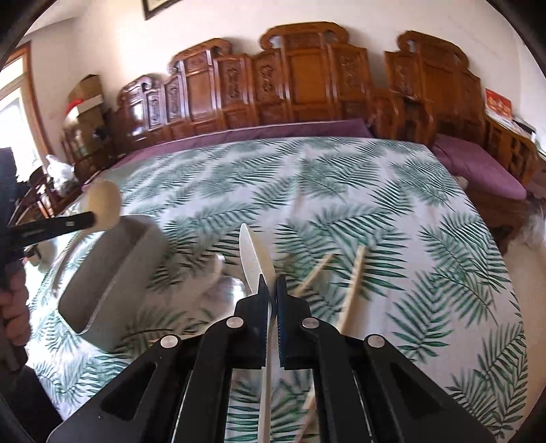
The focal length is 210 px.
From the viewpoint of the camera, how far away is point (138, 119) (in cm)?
133.7

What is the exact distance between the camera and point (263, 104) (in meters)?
1.082

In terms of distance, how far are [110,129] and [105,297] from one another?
204.6 centimetres

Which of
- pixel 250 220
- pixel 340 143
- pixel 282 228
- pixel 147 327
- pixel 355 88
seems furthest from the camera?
pixel 355 88

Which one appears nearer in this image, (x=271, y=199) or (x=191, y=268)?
(x=191, y=268)

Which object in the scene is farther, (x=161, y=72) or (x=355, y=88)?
(x=161, y=72)

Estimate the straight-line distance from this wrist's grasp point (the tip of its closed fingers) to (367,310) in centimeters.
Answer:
12.0

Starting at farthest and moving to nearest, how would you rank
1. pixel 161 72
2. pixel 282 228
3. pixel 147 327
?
pixel 161 72
pixel 282 228
pixel 147 327

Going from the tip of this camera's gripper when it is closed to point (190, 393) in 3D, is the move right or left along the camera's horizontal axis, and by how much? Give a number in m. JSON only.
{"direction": "left", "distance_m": 0.024}

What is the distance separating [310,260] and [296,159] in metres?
0.284

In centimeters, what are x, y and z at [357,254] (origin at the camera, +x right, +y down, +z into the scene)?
(10.4, 3.0, 24.0)

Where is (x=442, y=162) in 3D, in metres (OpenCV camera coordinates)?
(0.599, -0.237, 0.530)

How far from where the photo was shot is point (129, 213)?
415 millimetres

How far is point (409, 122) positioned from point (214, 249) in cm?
79.5

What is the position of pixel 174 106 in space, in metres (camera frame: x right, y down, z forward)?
(-0.702, -0.899, 1.213)

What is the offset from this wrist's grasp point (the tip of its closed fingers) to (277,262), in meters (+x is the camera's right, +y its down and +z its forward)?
(0.006, 0.002, 0.123)

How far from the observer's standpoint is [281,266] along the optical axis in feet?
0.808

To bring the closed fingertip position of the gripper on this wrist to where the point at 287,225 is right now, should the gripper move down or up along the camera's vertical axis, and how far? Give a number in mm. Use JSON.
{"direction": "up", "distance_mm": 43}

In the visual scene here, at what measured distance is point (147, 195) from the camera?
464 millimetres

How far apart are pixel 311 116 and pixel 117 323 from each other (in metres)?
1.219

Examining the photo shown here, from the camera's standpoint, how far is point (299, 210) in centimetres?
31.7

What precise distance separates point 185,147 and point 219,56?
65.8 cm

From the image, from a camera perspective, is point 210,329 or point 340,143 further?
point 340,143

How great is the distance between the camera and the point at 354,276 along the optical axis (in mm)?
216

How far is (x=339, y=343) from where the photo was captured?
6.6 centimetres

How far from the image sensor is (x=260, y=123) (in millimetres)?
1150

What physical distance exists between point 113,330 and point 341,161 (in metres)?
0.500
